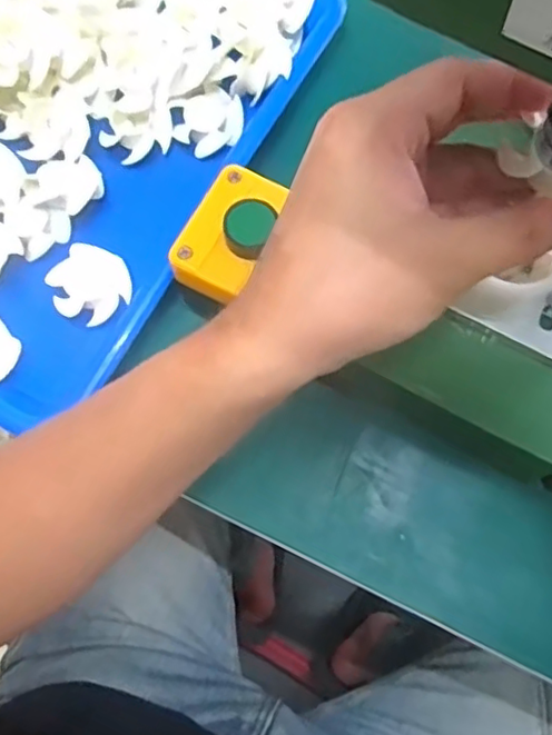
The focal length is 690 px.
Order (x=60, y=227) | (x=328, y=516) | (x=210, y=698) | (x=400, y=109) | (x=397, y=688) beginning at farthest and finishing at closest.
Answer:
(x=397, y=688) → (x=210, y=698) → (x=60, y=227) → (x=328, y=516) → (x=400, y=109)

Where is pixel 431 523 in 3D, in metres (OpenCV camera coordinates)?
(0.085, 0.086, 0.370)

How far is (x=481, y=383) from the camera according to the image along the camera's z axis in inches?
13.19

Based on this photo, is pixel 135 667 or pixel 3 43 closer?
pixel 3 43

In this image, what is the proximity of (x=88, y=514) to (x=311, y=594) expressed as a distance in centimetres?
83.0

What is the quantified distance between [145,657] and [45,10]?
17.18 inches

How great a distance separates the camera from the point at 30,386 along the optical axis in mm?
396

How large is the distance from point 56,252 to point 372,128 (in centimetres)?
24.4

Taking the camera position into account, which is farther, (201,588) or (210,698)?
(201,588)

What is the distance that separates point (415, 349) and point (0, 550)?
20.7 cm

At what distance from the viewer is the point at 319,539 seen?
0.37m

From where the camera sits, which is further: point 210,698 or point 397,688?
point 397,688

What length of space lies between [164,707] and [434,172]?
1.341 feet

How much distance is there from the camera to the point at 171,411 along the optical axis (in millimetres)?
257

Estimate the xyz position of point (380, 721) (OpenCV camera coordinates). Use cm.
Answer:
(8.1, 27.7, 52.1)

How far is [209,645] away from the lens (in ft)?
1.81

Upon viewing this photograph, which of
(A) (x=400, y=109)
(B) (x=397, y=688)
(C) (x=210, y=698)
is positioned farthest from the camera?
(B) (x=397, y=688)

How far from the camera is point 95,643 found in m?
0.50

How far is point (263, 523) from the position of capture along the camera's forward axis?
0.37m

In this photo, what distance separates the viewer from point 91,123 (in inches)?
17.07

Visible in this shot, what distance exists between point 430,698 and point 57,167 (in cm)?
46.7

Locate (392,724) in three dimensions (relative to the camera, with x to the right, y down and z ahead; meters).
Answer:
(0.090, 0.277, 0.516)

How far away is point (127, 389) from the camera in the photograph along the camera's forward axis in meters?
0.27
